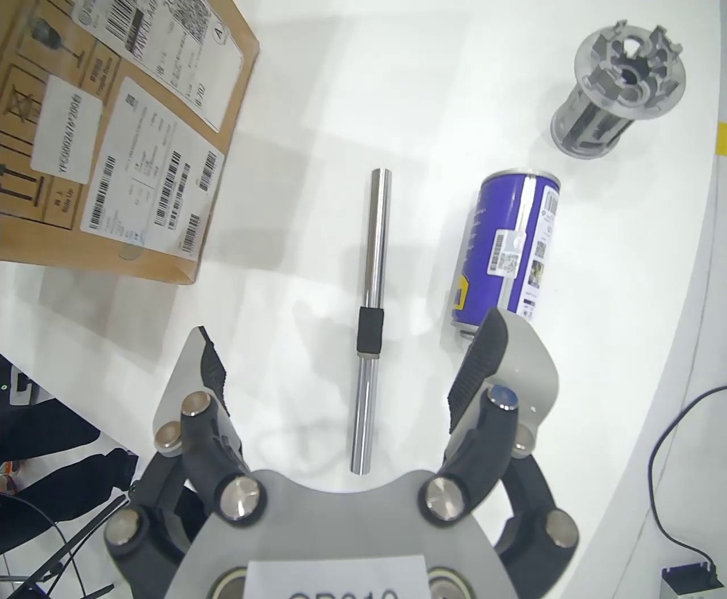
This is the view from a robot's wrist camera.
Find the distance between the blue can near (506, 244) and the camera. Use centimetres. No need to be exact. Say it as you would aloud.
fifteen centimetres
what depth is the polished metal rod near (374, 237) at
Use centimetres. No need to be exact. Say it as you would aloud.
twenty-one centimetres
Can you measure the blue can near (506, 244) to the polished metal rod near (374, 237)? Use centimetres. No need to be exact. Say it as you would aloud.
nine centimetres
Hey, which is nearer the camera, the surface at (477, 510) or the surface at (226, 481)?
the surface at (226, 481)
